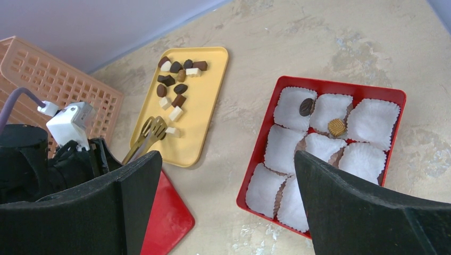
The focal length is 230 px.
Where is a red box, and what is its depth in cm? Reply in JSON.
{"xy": [324, 87], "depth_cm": 41.2}
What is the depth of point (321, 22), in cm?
48.8
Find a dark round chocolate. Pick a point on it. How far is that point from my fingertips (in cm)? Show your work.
Where the fingertips would meet: at (227, 155), depth ≈ 15.0 cm
Dark round chocolate: at (306, 106), depth ≈ 42.8 cm
Ahead = object depth − fingertip depth = 42.8 − 15.0 = 27.8 cm
Right of the fingertips ≈ 14.3 cm
Down from the fingertips ≈ -6.2 cm
Total distance = √(ahead² + right² + down²) = √(27.8² + 14.3² + (-6.2)²) = 31.9 cm
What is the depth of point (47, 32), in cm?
68.2
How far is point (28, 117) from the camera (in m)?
0.695
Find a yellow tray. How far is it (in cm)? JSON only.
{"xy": [181, 150], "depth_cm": 53.9}
